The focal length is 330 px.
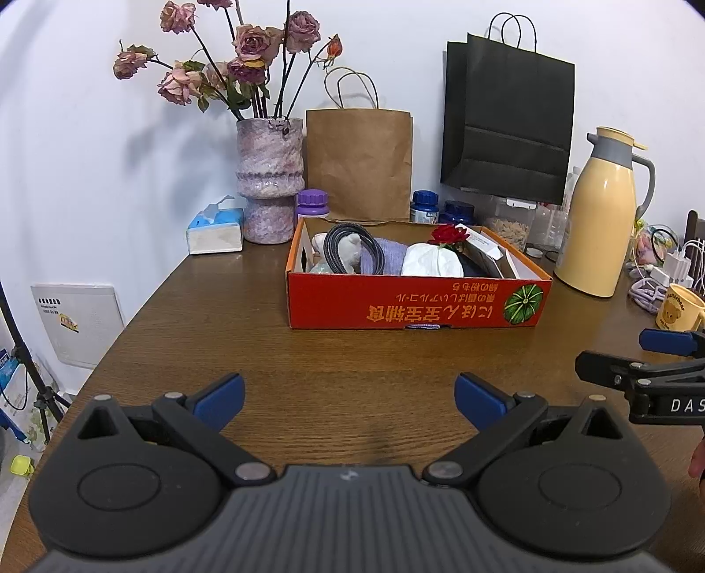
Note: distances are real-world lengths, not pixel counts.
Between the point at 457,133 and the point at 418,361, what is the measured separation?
460 millimetres

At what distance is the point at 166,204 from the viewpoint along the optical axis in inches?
25.88

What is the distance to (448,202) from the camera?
654 millimetres

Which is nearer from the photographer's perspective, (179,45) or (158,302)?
(158,302)

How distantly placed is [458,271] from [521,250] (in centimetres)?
36.1

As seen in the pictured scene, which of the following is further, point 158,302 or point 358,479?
point 158,302

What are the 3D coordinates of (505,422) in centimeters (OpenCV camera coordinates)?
(4.2, 3.5, 7.7)

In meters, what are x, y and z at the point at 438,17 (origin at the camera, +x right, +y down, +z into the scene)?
(0.186, -0.581, 0.491)

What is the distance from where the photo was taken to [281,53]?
0.524 m

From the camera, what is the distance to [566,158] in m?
0.530

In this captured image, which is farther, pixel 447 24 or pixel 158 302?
pixel 447 24

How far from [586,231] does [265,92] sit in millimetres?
593

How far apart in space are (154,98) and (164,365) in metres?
0.614

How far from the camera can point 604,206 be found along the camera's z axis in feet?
1.388

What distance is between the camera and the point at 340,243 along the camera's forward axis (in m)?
0.405

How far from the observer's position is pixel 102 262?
704 mm

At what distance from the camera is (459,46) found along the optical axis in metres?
0.488
